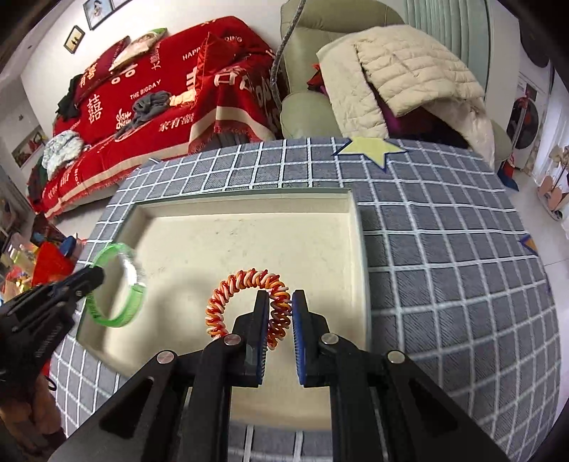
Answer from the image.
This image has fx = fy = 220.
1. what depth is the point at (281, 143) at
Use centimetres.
33.7 cm.
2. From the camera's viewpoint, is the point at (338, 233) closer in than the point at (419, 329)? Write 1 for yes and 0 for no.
0
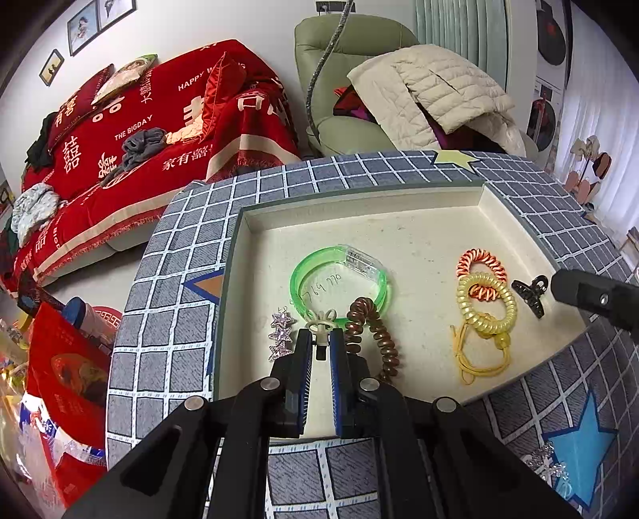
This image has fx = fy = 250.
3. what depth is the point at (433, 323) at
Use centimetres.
17.1 cm.
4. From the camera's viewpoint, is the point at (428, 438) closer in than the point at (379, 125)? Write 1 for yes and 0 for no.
1
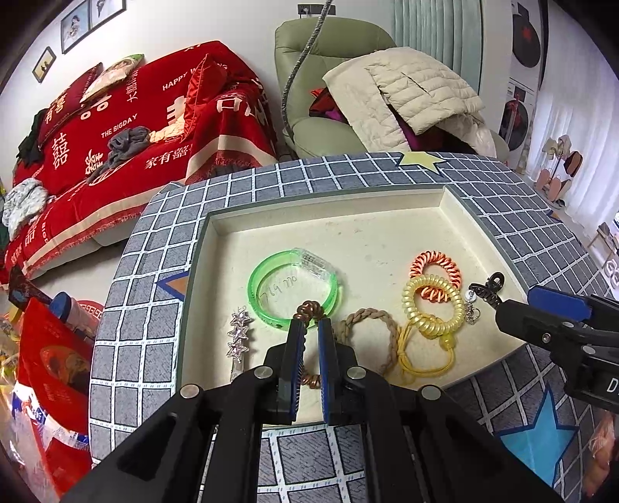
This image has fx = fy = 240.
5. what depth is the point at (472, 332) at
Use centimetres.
16.7 cm.
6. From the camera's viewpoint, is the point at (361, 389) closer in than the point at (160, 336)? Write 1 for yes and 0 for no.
1
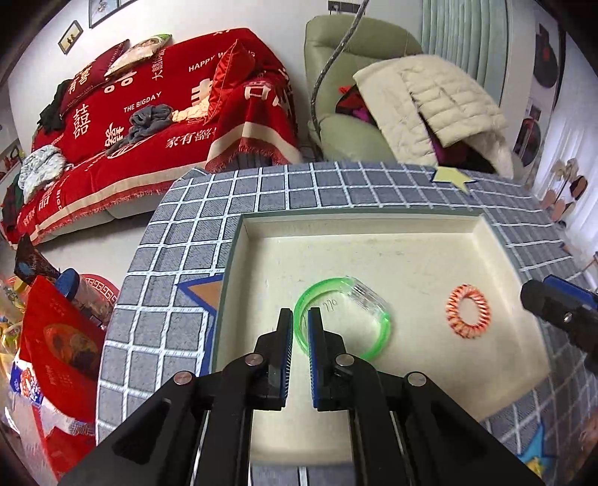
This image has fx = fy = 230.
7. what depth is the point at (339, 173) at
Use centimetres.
32.9 cm.
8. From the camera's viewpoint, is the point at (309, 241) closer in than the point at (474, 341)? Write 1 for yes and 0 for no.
0
